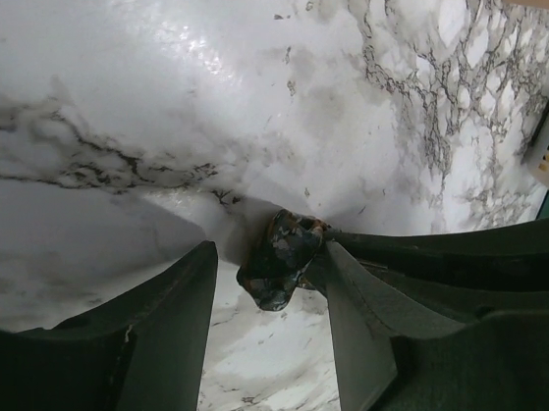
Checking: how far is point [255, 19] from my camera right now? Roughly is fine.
0.12 meters.
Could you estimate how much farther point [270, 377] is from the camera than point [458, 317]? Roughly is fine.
0.11 meters.
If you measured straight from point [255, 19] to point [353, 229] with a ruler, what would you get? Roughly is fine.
0.14 meters.
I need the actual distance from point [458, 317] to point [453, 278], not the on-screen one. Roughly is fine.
0.03 meters.
